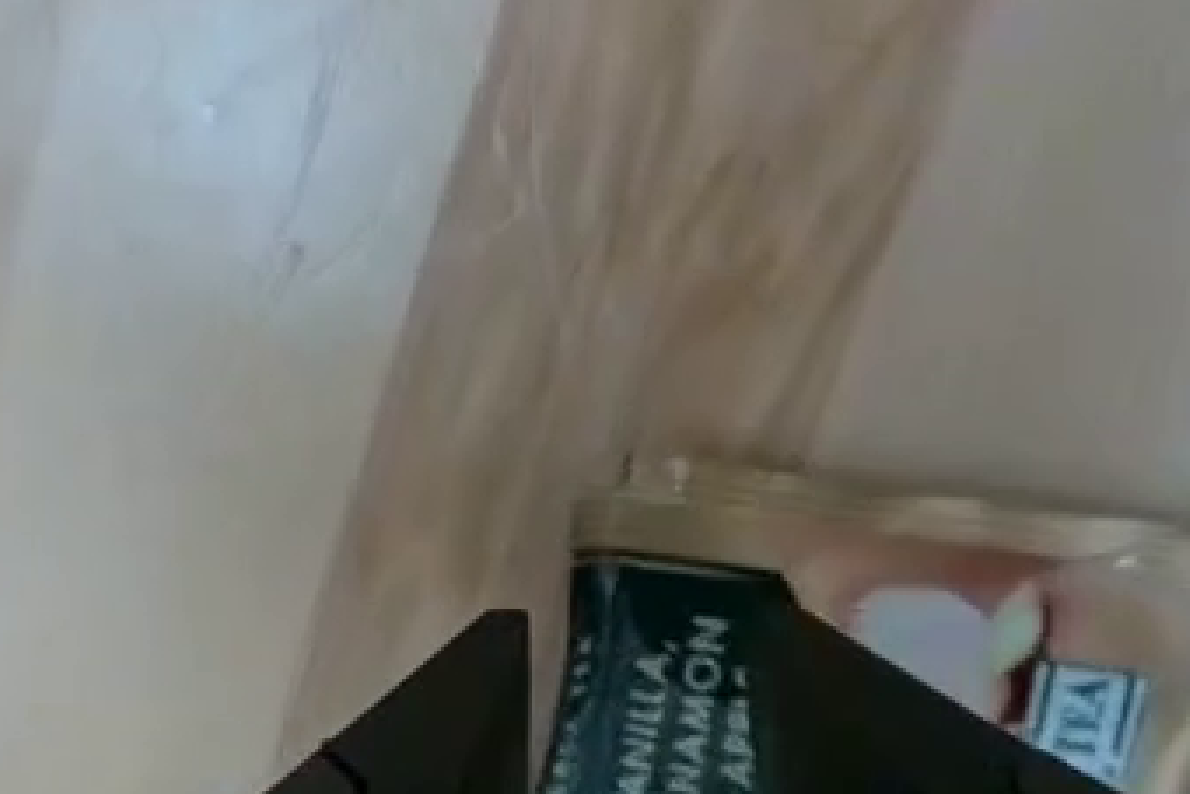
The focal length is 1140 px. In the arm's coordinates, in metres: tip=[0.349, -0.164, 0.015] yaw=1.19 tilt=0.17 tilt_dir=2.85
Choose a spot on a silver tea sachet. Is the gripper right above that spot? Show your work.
Silver tea sachet: at (656, 729)
Spot straight below the gripper: (637, 606)
Error right in the image ≈ 0.002 m
Error up in the image ≈ -0.014 m
Image right, in the arm's axes = (cos(yaw), sin(yaw)) = (cos(1.19), sin(1.19)) = (0.372, 0.928)
Image up, in the arm's axes = (-sin(yaw), cos(yaw)) = (-0.928, 0.372)
Move = error right * image right + error up * image up = 0.002 * (0.372, 0.928) + (-0.014) * (-0.928, 0.372) = (0.014, -0.003) m
New position = tip + move = (0.349, -0.164) + (0.014, -0.003) = (0.363, -0.167) m
Distance to move = sqrt(0.014^2 + (-0.003)^2) = 0.014 m
Lined up (within 0.02 m)? 0.014 < 0.02, so yes
